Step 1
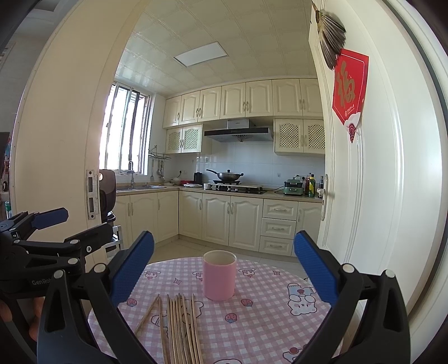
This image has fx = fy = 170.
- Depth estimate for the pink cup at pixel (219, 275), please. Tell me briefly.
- It's 0.341 meters away.
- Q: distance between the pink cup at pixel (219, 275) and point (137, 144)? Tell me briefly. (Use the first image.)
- Looks like 2.603 meters.
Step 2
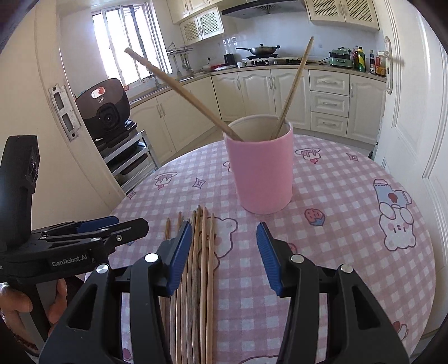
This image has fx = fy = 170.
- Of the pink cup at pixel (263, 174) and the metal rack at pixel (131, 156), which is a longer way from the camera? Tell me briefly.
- That would be the metal rack.
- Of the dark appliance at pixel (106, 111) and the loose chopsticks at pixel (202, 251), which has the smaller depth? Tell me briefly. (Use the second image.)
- The loose chopsticks is in front.
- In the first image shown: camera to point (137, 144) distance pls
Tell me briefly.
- About 2.435 meters.
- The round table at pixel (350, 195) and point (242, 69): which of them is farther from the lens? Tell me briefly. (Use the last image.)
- Point (242, 69), I'd say.
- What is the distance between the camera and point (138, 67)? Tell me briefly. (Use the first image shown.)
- The camera is 1.684 meters from point (138, 67).
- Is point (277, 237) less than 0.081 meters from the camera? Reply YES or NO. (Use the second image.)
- NO.
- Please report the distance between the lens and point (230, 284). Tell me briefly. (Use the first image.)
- 0.353 meters from the camera.
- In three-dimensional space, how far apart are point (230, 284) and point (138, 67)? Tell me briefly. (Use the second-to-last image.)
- Approximately 2.456 meters.
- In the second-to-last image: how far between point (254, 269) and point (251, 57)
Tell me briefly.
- About 2.014 meters apart.
